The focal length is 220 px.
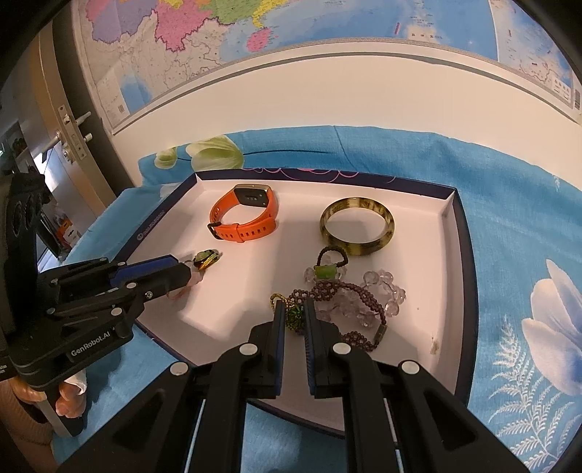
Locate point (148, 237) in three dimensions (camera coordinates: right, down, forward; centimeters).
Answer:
(-16.3, -1.6, 21.5)

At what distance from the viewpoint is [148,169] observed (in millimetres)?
408

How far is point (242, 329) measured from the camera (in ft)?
0.46

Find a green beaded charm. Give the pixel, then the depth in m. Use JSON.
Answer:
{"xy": [294, 317], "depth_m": 0.128}

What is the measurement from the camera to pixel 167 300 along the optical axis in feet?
0.55

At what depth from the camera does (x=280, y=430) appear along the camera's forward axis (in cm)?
9.5

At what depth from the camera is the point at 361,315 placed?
0.13m

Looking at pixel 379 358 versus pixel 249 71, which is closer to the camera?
pixel 379 358

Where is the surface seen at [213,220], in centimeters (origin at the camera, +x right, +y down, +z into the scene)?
(-7.6, -3.0, 20.4)

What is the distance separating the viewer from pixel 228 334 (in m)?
0.14

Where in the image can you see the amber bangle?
(357,227)

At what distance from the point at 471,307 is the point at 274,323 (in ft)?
0.35

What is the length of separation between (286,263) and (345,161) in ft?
0.50

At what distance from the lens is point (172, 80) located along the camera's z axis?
24.7cm

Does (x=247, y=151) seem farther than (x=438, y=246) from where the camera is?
Yes

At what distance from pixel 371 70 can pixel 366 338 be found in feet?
0.84

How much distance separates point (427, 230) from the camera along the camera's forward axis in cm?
16.3

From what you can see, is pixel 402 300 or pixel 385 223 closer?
pixel 402 300

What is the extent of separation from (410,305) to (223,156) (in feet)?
1.06
